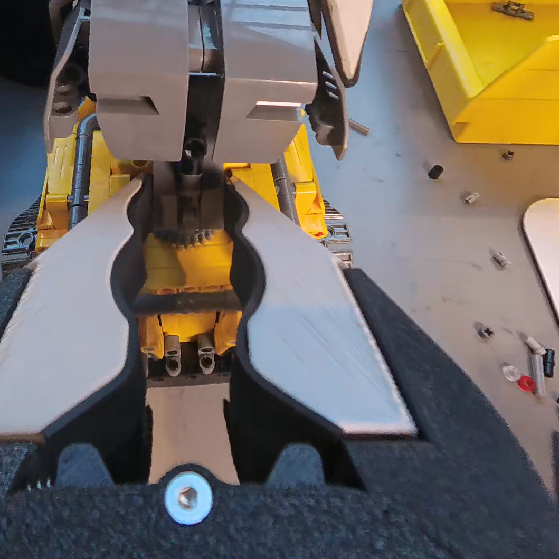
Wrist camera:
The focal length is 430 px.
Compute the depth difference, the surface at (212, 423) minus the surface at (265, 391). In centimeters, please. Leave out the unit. 16.4
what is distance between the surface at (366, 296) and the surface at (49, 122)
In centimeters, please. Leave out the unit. 9.2
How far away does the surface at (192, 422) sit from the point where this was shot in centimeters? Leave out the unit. 23.5
